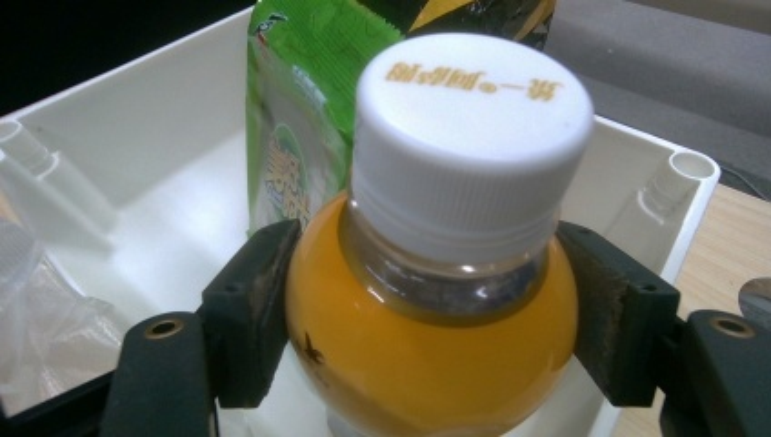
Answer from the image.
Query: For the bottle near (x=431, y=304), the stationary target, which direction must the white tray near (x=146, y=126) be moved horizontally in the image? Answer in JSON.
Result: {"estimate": "right"}
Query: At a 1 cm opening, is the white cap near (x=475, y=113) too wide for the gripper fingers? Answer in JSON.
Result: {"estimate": true}
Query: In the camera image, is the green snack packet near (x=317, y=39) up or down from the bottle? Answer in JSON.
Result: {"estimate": "up"}
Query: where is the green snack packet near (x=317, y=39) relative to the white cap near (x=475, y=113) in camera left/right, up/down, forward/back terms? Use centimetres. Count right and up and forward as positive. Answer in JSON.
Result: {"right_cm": -3.3, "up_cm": 4.4, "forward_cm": 7.7}
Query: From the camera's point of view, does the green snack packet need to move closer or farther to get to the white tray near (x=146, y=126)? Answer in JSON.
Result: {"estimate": "farther"}
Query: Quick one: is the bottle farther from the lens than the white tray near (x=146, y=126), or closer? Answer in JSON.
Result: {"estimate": "closer"}
